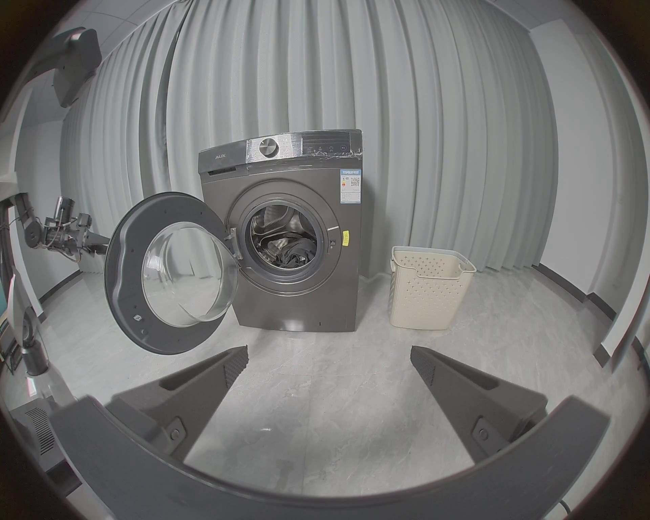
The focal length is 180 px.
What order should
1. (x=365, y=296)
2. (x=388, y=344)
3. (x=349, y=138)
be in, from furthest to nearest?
(x=365, y=296)
(x=388, y=344)
(x=349, y=138)

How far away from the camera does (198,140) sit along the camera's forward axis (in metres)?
0.891

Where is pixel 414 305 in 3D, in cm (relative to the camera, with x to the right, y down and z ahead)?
(41.0, 20.8, 73.8)

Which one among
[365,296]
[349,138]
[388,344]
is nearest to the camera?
[349,138]

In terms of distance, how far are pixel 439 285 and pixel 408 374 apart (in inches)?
15.49

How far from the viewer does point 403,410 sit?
0.453 m

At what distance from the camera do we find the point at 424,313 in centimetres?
74.2

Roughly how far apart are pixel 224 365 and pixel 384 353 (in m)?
0.776

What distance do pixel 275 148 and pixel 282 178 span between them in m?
0.097

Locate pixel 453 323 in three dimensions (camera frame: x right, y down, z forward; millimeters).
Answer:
(700, 347, 790)

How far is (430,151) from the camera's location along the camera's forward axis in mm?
905

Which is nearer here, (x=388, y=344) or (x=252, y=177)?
(x=252, y=177)

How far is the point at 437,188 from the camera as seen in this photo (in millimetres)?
1005

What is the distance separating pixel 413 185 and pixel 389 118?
44.7cm

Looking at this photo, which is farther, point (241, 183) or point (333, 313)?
point (333, 313)

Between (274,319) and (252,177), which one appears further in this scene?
(274,319)

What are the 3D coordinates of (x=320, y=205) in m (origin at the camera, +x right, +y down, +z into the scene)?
(-0.014, -0.181, 0.573)

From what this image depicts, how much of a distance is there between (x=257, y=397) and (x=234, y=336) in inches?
14.36

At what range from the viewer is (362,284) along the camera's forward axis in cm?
120.6

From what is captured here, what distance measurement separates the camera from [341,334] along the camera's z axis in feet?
2.654

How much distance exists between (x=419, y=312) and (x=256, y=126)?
1.404 meters

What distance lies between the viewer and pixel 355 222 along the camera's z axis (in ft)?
1.920

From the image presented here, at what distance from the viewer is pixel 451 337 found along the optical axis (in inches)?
27.89
